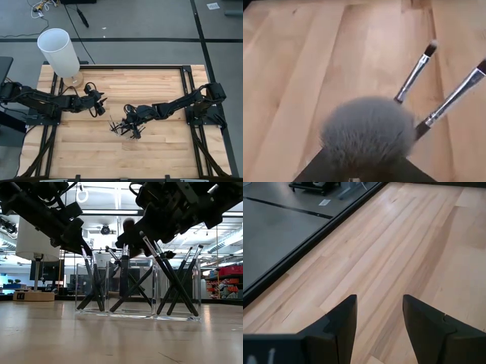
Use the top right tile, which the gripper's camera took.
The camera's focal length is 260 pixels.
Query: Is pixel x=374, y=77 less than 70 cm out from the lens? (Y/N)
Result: Y.
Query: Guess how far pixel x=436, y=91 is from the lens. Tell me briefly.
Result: Depth: 29.2 cm.
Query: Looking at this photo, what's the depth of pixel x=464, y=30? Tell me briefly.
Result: Somewhere near 36.6 cm.
